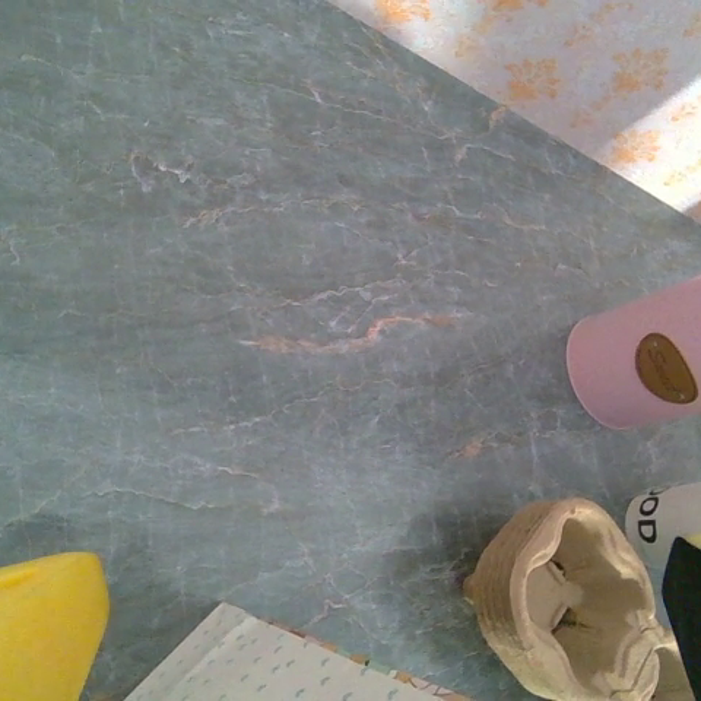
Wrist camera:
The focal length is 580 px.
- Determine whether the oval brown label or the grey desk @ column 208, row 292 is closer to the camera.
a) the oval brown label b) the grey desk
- b) the grey desk
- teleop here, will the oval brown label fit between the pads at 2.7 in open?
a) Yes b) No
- a) Yes
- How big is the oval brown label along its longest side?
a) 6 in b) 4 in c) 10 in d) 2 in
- d) 2 in
